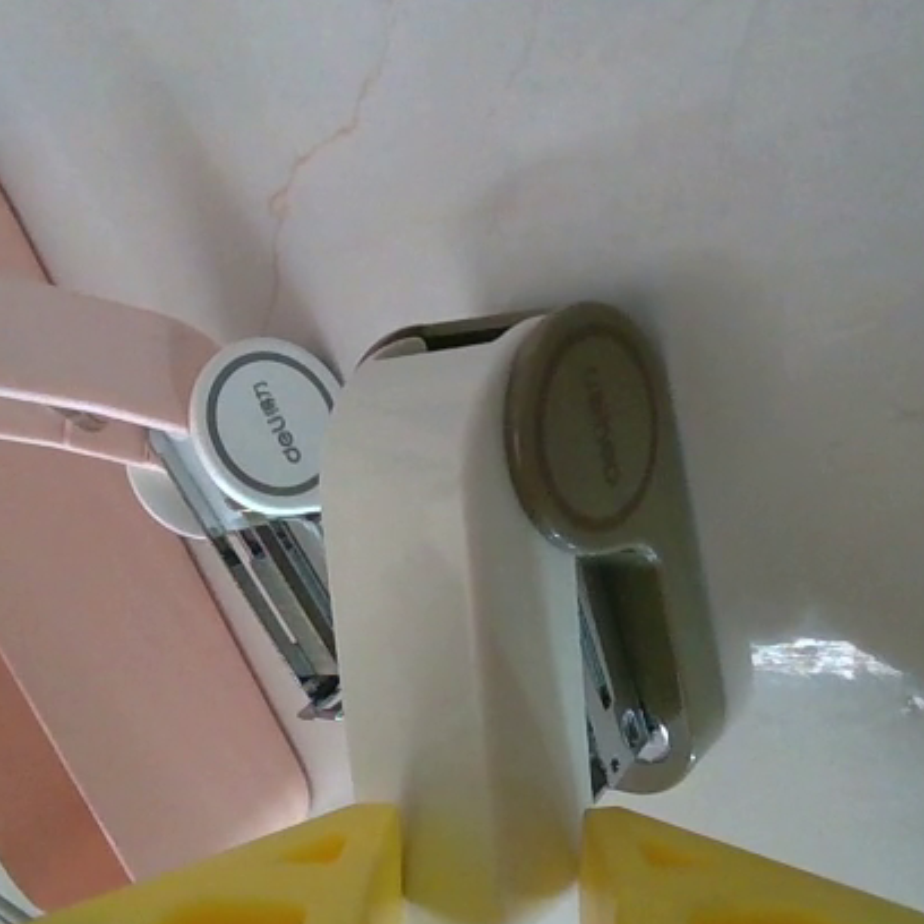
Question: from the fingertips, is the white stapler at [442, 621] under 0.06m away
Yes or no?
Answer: yes

